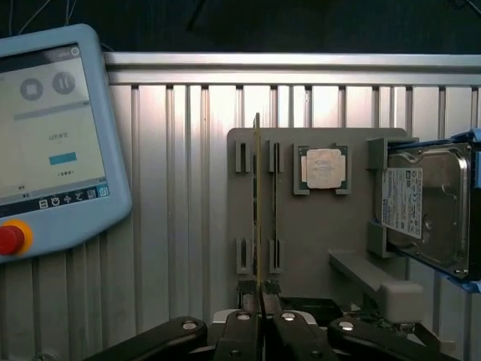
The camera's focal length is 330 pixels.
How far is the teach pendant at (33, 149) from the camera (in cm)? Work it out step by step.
Physical size ≈ 22.7 cm
Edge pixels: (13, 37), (53, 251)
Size in the image = √((53 - 13)² + (251 - 37)²) = 218 px
Distance from the camera = focal length × physical size / size in the image = 330 × 22.7 / 218 = 34.4 cm
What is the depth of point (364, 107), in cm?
38.5
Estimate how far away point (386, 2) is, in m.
1.218
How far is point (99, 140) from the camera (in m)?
0.343
